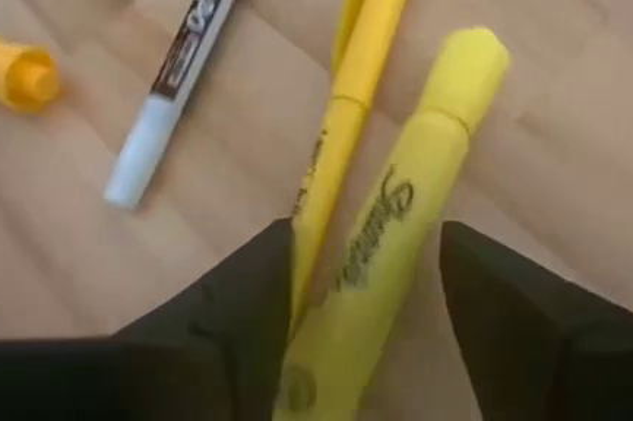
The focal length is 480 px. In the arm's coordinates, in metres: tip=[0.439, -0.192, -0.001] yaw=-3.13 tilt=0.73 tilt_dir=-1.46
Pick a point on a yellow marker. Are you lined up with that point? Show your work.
Yellow marker: at (411, 189)
Where the gripper would land if it went straight down: (372, 241)
Gap right in the picture: about 0.009 m
Gap up in the picture: about 0.010 m
Picture right, in the arm's axes = (cos(yaw), sin(yaw)) = (cos(-3.13), sin(-3.13)) = (-1.000, -0.012)
Picture up, in the arm's axes = (-sin(yaw), cos(yaw)) = (0.012, -1.000)
Move = gap right * picture right + gap up * picture up = 0.009 * (-1.000, -0.012) + 0.010 * (0.012, -1.000) = (-0.009, -0.010) m
Goal = tip + move = (0.439, -0.192) + (-0.009, -0.010) = (0.430, -0.202) m
Length of the move = sqrt((-0.009)^2 + (-0.010)^2) = 0.013 m
Lined up (within 0.02 m)? 0.013 < 0.02, so yes
